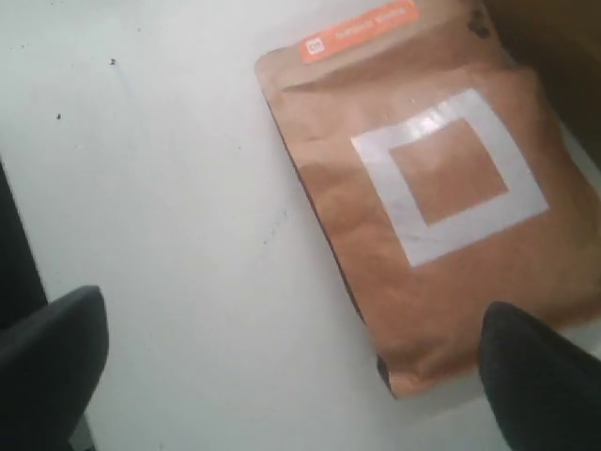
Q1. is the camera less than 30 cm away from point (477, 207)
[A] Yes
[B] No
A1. A

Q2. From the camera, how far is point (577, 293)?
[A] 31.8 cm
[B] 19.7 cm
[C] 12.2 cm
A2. B

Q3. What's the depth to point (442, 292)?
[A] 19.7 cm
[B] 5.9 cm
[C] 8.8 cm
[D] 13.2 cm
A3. A

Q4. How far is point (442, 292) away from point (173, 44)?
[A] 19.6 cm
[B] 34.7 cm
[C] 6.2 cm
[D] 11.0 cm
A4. A

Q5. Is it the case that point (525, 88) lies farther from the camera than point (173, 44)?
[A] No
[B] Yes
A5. A

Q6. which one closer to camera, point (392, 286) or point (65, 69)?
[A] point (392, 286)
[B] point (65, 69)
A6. A

